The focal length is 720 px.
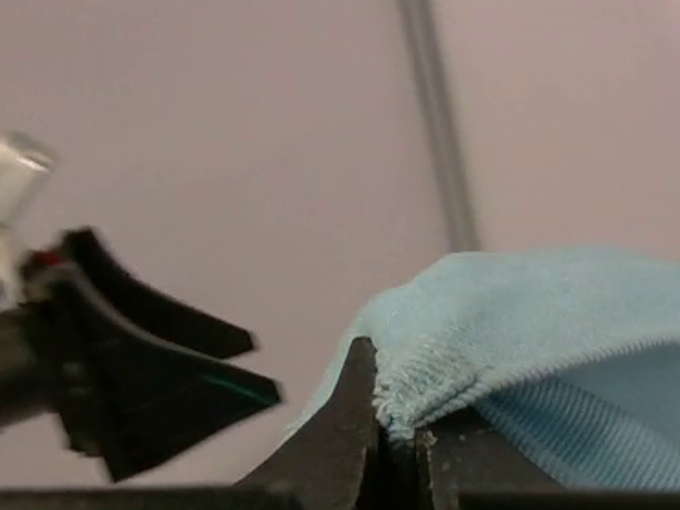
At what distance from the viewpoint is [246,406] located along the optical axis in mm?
356

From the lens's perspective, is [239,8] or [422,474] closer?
[422,474]

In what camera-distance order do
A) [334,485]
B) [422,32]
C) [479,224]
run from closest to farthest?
[334,485] → [422,32] → [479,224]

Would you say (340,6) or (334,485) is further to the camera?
(340,6)

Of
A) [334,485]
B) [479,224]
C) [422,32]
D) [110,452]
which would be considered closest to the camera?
[334,485]

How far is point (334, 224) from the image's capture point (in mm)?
830

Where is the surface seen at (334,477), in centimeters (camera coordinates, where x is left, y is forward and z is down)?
(0.0, 8.0, 2.5)

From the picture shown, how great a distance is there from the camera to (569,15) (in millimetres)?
593

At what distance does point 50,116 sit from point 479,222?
0.486 m

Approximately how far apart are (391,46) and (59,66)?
33.2cm

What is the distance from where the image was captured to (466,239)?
904 mm

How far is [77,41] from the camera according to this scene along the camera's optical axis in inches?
25.91

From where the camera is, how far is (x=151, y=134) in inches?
27.84

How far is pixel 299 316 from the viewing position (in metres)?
0.854

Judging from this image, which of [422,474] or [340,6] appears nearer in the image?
[422,474]

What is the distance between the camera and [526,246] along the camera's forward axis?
0.802 m

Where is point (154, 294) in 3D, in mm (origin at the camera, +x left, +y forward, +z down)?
(109, 437, 23)

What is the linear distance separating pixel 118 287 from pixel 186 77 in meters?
0.334

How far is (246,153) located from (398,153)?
182mm

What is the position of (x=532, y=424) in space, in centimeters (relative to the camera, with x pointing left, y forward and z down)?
(-3.0, 10.8, 2.6)

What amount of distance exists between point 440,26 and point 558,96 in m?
0.185

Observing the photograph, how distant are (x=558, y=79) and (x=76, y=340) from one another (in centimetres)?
48.5

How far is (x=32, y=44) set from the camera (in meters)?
0.646
